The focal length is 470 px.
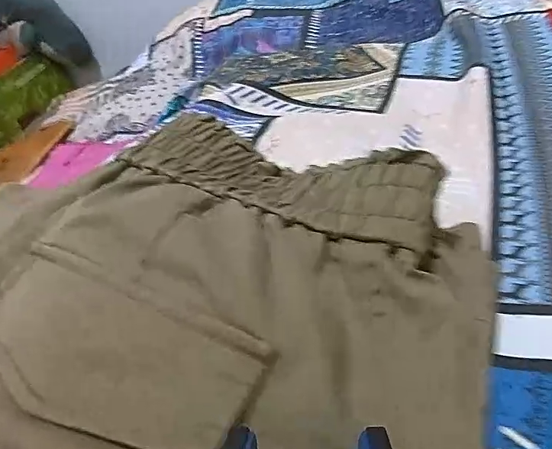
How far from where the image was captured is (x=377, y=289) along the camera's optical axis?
0.178 m

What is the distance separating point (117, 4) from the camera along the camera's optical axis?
1575 mm

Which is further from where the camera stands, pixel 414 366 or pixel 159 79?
pixel 159 79

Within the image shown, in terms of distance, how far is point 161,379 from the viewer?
138mm

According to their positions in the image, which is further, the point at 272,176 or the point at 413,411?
the point at 272,176

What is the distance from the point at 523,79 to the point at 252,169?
0.283 meters

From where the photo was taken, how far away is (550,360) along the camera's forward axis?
16.5 cm

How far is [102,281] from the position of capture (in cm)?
16.8

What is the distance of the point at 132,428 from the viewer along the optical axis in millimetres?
124

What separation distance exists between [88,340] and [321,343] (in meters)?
0.080

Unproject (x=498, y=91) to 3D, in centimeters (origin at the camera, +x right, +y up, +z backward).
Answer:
(18.6, 12.4, -36.5)

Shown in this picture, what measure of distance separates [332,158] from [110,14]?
164.0 cm

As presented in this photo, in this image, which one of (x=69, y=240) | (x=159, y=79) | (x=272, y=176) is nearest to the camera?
(x=69, y=240)

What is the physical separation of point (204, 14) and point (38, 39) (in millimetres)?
1130

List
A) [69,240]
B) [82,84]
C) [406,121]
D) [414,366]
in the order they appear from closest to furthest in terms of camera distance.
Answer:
[414,366]
[69,240]
[406,121]
[82,84]

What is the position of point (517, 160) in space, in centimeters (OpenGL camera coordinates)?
(16.7, 5.2, -30.0)

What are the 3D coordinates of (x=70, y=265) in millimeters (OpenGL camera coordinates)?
(-81, -13, -174)

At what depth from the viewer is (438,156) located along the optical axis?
1.074 ft

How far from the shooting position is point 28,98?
1.521m

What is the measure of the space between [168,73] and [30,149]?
0.348m

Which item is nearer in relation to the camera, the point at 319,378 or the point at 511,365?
the point at 319,378

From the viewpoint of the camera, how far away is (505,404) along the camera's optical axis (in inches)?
6.07

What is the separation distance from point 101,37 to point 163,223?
5.829ft
